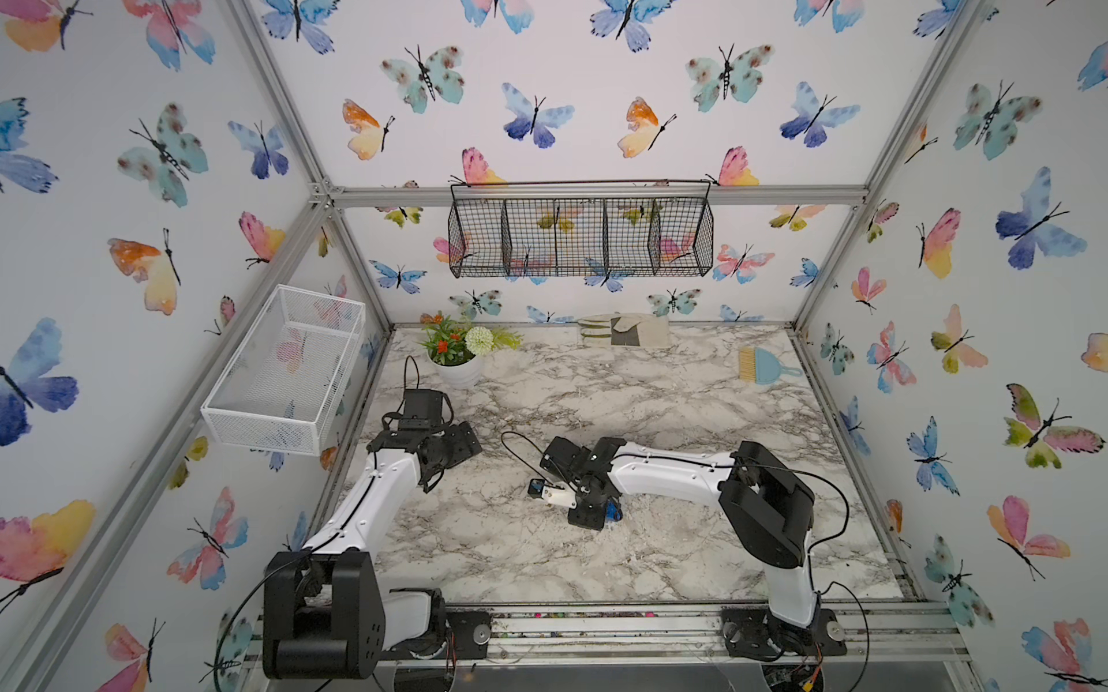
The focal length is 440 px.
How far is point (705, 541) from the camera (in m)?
0.860
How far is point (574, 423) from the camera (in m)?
1.031
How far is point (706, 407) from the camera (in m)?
1.065
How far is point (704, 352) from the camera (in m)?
1.178
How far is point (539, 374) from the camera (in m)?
1.124
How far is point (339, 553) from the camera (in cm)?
43.3
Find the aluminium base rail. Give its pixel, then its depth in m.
(410, 625), 0.596 m
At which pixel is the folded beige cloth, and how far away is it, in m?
(633, 330), 1.223 m
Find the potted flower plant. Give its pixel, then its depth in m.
(455, 350), 0.986 m
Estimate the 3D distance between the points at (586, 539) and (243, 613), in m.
0.584
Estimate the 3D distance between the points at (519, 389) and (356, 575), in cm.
70.6
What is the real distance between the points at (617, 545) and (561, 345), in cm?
54.5
